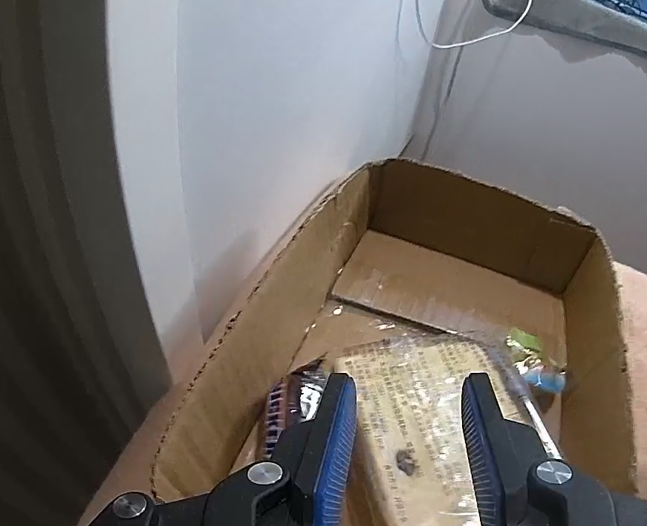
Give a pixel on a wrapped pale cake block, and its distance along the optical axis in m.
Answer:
(417, 429), 0.179 m

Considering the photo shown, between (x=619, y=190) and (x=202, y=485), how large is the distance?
0.79 meters

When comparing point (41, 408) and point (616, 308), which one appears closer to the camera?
point (616, 308)

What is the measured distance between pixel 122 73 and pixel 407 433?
17.1cm

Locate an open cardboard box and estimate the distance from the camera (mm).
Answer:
(603, 341), 210 mm

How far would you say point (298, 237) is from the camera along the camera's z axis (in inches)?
9.03

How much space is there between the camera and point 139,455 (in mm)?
195

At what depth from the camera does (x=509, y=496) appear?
6.7 centimetres

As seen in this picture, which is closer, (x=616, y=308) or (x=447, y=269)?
(x=616, y=308)

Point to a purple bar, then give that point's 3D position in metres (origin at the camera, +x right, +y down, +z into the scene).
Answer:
(287, 407), at (-0.017, 0.062, 0.192)

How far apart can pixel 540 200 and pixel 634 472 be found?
700 mm

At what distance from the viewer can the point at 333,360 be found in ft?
0.69

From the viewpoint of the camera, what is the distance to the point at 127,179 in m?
0.15

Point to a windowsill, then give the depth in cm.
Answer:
(640, 29), 50.7 cm

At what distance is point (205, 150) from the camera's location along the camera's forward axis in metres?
0.21

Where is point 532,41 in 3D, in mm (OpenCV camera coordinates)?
(314, -354, 603)

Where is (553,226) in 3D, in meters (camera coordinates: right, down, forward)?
(0.152, -0.025, 0.276)

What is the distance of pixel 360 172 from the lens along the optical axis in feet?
0.94

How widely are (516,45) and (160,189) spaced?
65.4cm

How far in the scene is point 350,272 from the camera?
0.29 metres

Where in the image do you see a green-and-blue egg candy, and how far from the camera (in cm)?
[540,370], 22.0 cm
